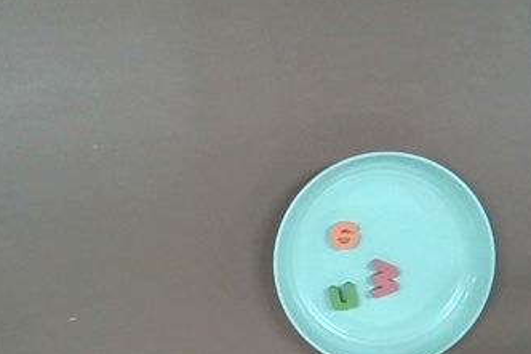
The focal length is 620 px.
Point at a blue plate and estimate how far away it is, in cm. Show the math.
Position in the image: (399, 210)
Edge pixels: (274, 261), (495, 261)
Apparent span = 495 - 274 = 221 px
True span ~ 19.9 cm
Distance = focal length * true span / apparent span = 620 * 19.9 / 221 = 55.8 cm
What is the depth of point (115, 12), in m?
0.54
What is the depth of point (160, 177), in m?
0.57
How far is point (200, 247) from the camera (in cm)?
57.6
